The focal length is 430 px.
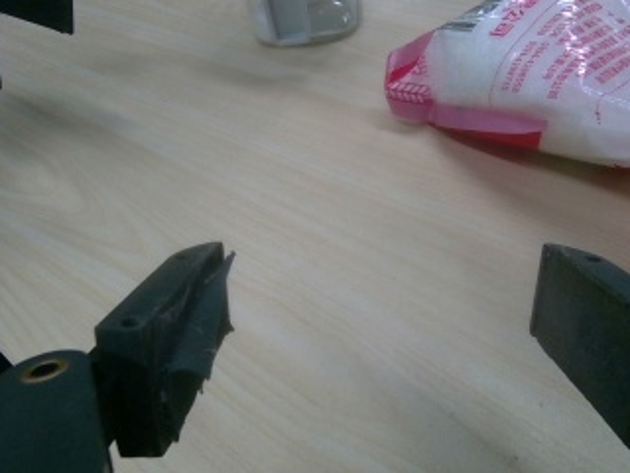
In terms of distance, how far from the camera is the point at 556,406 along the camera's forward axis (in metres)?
0.122

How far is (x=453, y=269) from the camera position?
15.7 cm

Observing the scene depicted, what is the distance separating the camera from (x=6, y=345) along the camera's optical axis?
0.174 m

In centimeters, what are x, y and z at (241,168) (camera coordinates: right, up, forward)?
(-3.6, 3.4, 21.5)

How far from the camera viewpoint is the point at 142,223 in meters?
0.203

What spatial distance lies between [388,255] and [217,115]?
0.139m

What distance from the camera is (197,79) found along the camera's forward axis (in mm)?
275

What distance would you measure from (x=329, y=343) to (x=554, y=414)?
0.237ft

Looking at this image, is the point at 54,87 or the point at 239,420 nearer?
the point at 239,420

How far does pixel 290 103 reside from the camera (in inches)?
9.50

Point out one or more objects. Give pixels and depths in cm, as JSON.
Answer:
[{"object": "bag", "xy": [601, 81], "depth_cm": 13.7}]

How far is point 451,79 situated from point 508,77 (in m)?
0.030

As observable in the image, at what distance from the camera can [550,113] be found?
0.144m

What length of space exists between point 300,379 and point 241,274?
0.051 m

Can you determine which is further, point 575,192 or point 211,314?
point 575,192

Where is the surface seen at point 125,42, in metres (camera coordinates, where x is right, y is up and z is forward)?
(-0.143, 0.146, 0.329)

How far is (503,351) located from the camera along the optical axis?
135mm

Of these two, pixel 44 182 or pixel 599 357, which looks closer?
pixel 599 357
